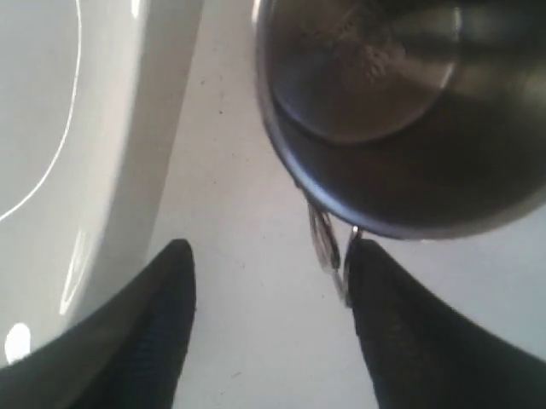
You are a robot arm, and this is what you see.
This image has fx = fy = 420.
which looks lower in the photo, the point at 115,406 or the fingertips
The point at 115,406.

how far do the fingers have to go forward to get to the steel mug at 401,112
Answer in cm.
5.1 cm.

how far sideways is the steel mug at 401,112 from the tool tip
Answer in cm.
4.8 cm right.

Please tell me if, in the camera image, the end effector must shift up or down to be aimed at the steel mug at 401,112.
Up.

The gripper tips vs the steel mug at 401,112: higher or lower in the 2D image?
Lower.

